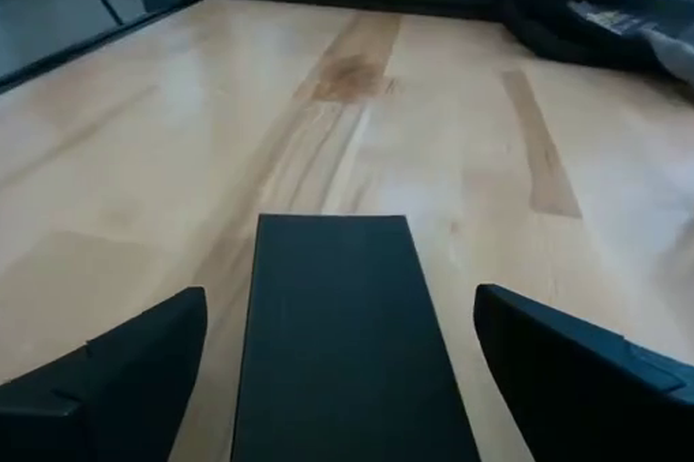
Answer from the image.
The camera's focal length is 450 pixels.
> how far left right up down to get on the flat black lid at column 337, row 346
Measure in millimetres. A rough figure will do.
6 mm to the left, then 2 mm down
